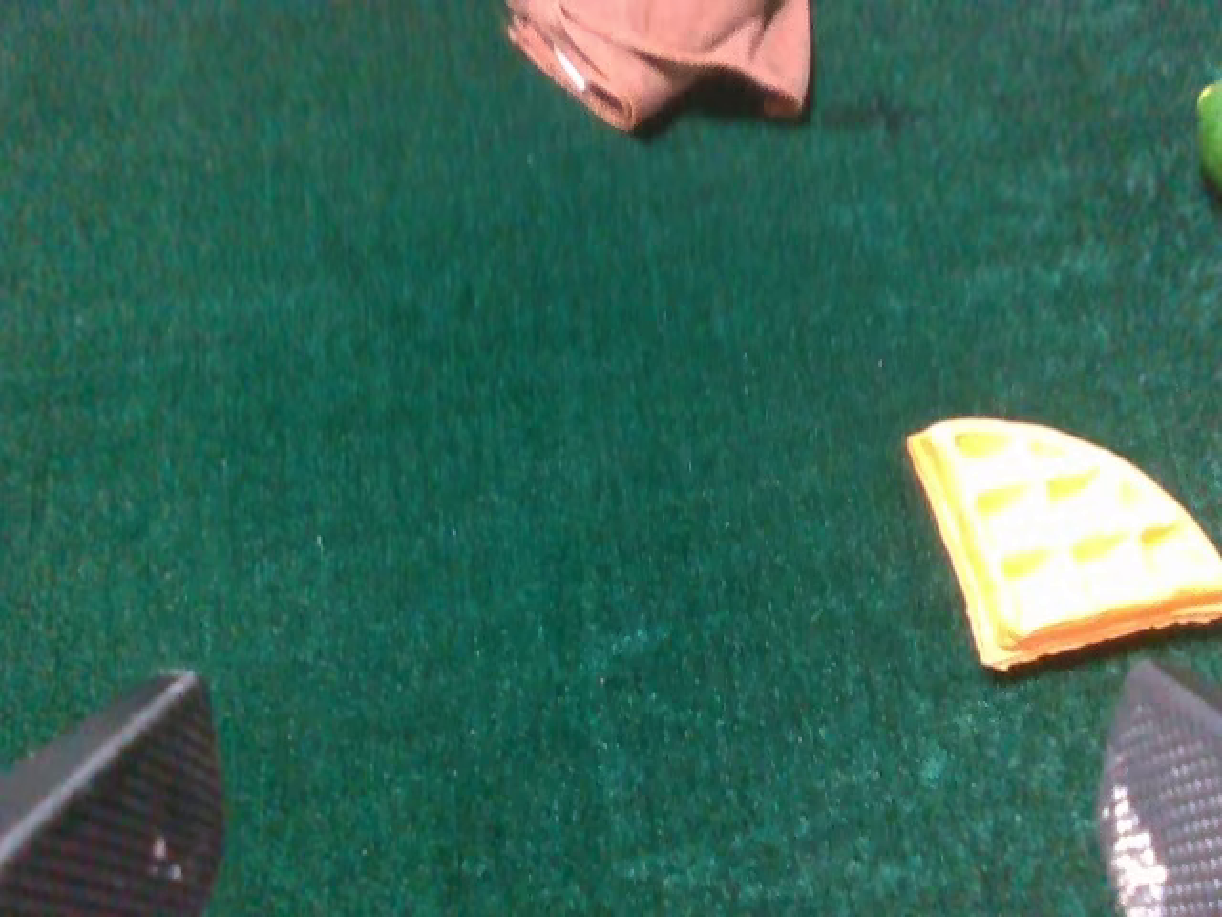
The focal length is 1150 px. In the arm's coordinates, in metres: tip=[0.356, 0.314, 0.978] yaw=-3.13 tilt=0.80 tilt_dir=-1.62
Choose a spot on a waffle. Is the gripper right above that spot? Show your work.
Waffle: pixel (1060, 537)
Spot straight below the gripper: (582, 878)
Offset right in the image: about 0.153 m
Offset up in the image: about 0.100 m
Image right, in the arm's axes = (cos(yaw), sin(yaw)) = (cos(-3.13), sin(-3.13)) = (-1.000, -0.012)
Image up, in the arm's axes = (-sin(yaw), cos(yaw)) = (0.012, -1.000)
Move = offset right * image right + offset up * image up = 0.153 * (-1.000, -0.012) + 0.100 * (0.012, -1.000) = (-0.152, -0.102) m
Target = tip + move = (0.356, 0.314) + (-0.152, -0.102) = (0.204, 0.212) m
Distance to move = sqrt((-0.152)^2 + (-0.102)^2) = 0.183 m
Lined up (within 0.02 m)? 0.183 >= 0.02, so no
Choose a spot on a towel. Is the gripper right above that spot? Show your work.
Towel: pixel (659, 44)
Spot straight below the gripper: (582, 878)
Offset right in the image: about 0.031 m
Offset up in the image: about 0.314 m
Image right, in the arm's axes = (cos(yaw), sin(yaw)) = (cos(-3.13), sin(-3.13)) = (-1.000, -0.012)
Image up, in the arm's axes = (-sin(yaw), cos(yaw)) = (0.012, -1.000)
Move = offset right * image right + offset up * image up = 0.031 * (-1.000, -0.012) + 0.314 * (0.012, -1.000) = (-0.027, -0.314) m
Target = tip + move = (0.356, 0.314) + (-0.027, -0.314) = (0.329, 0.000) m
Distance to move = sqrt((-0.027)^2 + (-0.314)^2) = 0.315 m
Lined up (within 0.02 m)? 0.315 >= 0.02, so no
